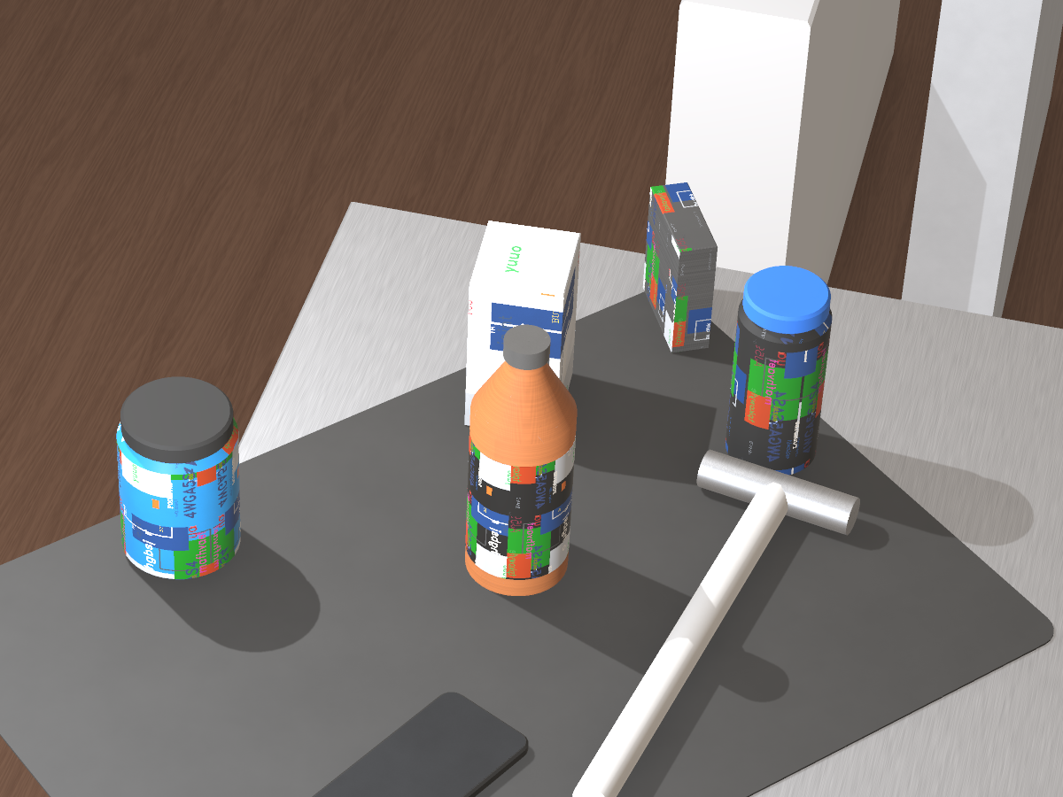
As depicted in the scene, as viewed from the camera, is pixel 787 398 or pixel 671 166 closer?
pixel 787 398

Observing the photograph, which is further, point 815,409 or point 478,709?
point 815,409

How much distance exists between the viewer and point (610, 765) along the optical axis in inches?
88.61

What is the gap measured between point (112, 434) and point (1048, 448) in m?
1.528

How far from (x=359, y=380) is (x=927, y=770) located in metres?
0.526

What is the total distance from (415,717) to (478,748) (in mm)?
49

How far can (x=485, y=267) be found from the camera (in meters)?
2.458

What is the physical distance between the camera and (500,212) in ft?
13.605

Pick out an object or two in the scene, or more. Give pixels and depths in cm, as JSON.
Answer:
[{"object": "jar", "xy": [779, 369], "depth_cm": 242.8}, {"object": "box", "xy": [521, 294], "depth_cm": 244.3}]

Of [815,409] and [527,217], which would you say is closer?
[815,409]

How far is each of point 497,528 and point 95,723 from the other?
292mm

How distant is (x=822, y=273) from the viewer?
397.2 centimetres

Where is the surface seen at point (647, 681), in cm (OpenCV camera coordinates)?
(7.5, 18.2, 231.0)

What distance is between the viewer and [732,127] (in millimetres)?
3425

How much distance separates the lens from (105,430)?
383.4 cm

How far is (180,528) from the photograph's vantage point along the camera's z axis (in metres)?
2.361

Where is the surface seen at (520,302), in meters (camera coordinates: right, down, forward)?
(-0.008, -0.066, 2.447)

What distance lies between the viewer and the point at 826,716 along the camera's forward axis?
2.325 meters
